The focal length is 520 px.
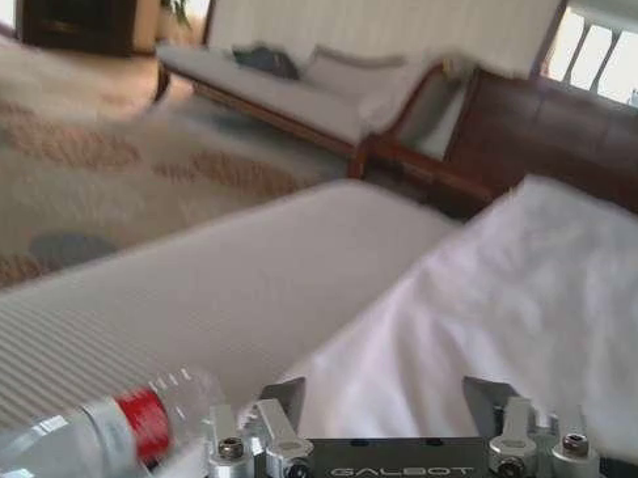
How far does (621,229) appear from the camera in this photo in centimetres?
112.6

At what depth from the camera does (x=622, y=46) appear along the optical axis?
2.747 m

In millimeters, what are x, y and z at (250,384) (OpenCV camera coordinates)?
(-80, 171, 605)

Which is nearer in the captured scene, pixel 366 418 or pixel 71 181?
pixel 366 418

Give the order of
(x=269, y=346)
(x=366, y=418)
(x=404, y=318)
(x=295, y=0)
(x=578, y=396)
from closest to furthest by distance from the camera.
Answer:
(x=366, y=418)
(x=578, y=396)
(x=404, y=318)
(x=269, y=346)
(x=295, y=0)

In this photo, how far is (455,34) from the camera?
3.157 m

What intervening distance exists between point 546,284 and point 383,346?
14.14 inches

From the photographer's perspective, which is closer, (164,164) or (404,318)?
(404,318)

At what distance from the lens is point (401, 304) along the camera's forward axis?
1.790ft

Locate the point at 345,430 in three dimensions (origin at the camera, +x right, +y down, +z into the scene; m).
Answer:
(0.017, 0.127, 0.335)

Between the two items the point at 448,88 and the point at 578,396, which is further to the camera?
the point at 448,88

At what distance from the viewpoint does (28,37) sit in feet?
12.413

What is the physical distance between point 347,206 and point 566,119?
1.823m

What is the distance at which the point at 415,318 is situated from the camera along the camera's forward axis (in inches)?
19.37

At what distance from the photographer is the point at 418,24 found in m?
3.242

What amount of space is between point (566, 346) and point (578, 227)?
24.58 inches

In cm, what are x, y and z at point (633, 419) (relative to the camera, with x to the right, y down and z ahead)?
(27.4, 15.7, 42.0)

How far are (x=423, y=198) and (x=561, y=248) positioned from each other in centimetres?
236.2

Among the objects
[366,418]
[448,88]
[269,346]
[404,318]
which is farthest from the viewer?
[448,88]

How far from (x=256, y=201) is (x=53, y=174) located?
803 mm

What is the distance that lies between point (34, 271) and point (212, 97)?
2800mm

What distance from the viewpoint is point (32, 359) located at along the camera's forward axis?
1.791 feet

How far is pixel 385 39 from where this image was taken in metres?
3.354
